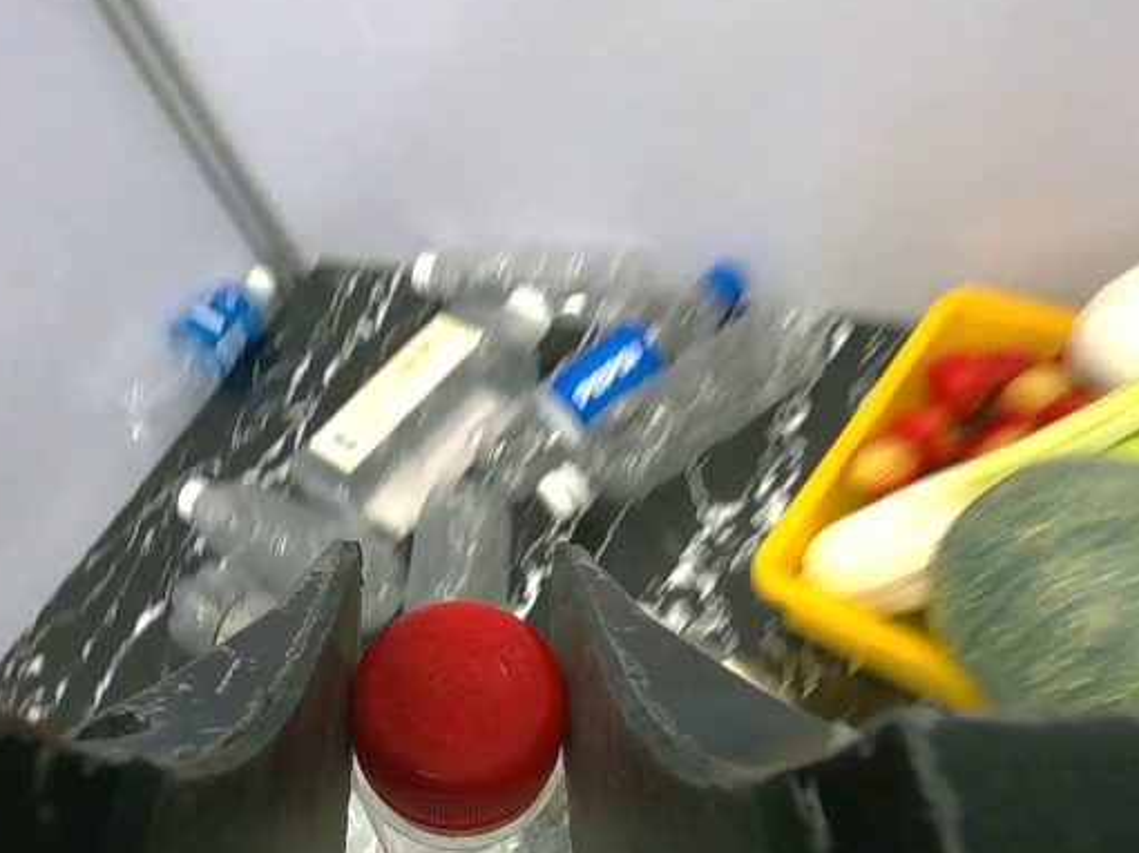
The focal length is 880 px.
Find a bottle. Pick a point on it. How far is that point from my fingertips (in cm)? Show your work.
Where the fingertips would meet: at (462, 572), depth ≈ 14.9 cm
Bottle: at (269, 532), depth ≈ 61.5 cm
Ahead = object depth - fingertip depth = 61.5 - 14.9 = 46.6 cm
Right of the fingertips ≈ -14.2 cm
Down from the fingertips ≈ 3.3 cm
Straight-line distance = sqrt(ahead^2 + right^2 + down^2) = sqrt(46.6^2 + (-14.2)^2 + 3.3^2) = 48.8 cm
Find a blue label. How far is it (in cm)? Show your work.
Pixel: (621, 360)
Opposite edges: (563, 404), (649, 340)
Apparent size = sqrt((649 - 563)^2 + (404 - 340)^2) = 107 px
Real size ≈ 7.5 cm
Depth = focal length * real size / apparent size = 880 * 7.5 / 107 = 61.7 cm
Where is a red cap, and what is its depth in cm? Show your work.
Pixel: (456, 706)
Opposite edges: (460, 601), (460, 834)
Apparent size = 834 - 601 = 233 px
Real size ≈ 3.3 cm
Depth = focal length * real size / apparent size = 880 * 3.3 / 233 = 12.5 cm
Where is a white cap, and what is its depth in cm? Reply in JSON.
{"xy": [566, 494], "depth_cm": 57.1}
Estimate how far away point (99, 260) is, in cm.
75.5
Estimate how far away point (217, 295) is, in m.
0.832
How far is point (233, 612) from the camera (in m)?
0.569
